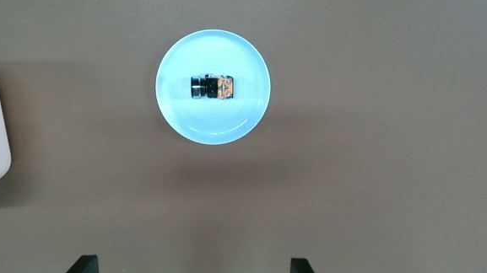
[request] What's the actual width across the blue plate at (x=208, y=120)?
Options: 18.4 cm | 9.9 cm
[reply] 18.4 cm
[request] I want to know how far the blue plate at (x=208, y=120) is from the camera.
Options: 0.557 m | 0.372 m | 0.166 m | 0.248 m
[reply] 0.557 m
